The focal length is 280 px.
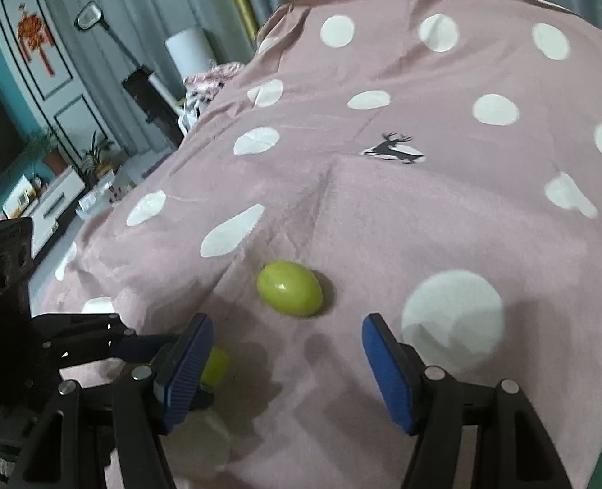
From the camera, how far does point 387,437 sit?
11.9cm

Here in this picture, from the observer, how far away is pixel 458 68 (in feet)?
1.033

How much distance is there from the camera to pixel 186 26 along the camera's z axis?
0.902 meters

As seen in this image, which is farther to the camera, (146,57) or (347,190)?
(146,57)

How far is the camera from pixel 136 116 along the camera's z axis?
163.5cm

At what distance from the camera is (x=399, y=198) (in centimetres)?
21.1

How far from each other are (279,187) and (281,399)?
18.9 centimetres

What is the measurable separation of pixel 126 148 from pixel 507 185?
8.413ft

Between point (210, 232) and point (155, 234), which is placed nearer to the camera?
point (210, 232)

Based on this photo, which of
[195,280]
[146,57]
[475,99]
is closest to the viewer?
[195,280]

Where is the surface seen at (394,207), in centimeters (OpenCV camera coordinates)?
(7.4, -3.0, 21.1)

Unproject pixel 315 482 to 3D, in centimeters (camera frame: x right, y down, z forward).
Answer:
(0.9, 13.1, 11.1)

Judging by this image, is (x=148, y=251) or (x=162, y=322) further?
(x=148, y=251)

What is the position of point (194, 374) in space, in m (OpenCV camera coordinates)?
(-0.038, 0.047, 0.087)

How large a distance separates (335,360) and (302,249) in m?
0.090

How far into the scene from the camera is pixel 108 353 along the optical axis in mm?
139

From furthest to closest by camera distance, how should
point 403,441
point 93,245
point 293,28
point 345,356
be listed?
1. point 293,28
2. point 93,245
3. point 345,356
4. point 403,441

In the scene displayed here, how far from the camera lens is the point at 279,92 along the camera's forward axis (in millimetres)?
462

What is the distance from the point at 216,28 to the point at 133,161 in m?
1.450

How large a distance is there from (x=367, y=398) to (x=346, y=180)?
175mm

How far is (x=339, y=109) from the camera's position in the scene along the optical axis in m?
0.395

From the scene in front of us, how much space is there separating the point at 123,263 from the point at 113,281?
0.026 m

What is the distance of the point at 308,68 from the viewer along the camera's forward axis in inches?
17.76
